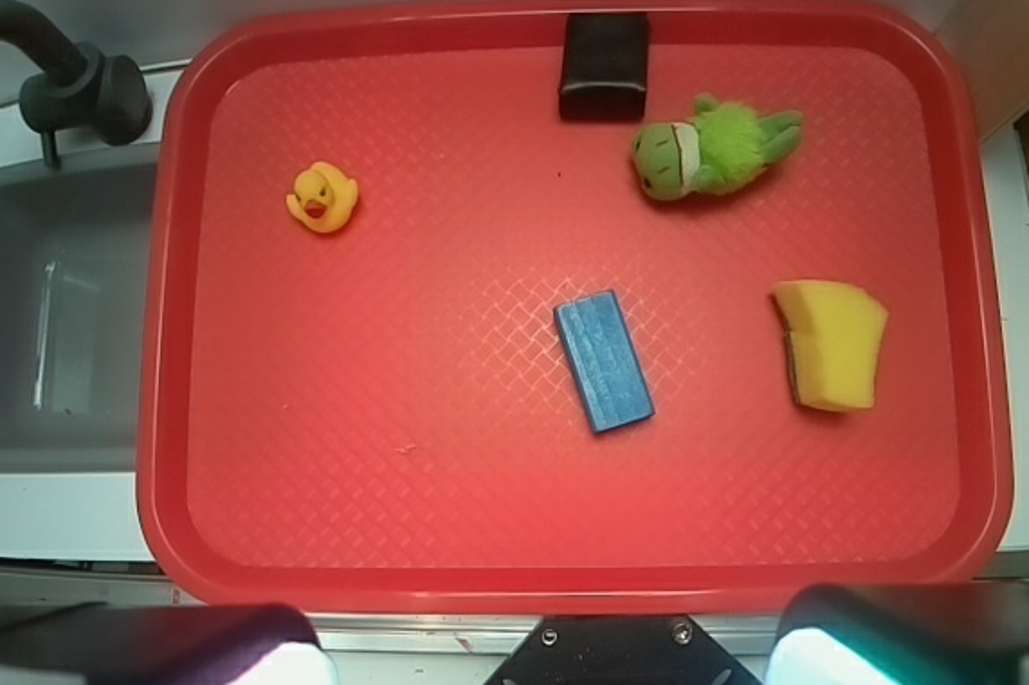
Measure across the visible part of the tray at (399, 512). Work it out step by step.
Actual span ≈ 40.9 cm
Opposite edges: (148, 309), (995, 302)
Apparent span = √((995 - 148)² + (309 - 302)²) = 847 px
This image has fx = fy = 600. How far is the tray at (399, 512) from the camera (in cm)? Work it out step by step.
Distance = focal length · actual span / apparent span = 600 · 40.9 / 847 = 29.0 cm
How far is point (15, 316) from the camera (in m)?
0.32
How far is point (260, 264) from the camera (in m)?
0.30
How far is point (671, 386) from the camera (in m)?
0.28
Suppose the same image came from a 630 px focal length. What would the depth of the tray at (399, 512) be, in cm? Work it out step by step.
Distance = focal length · actual span / apparent span = 630 · 40.9 / 847 = 30.4 cm
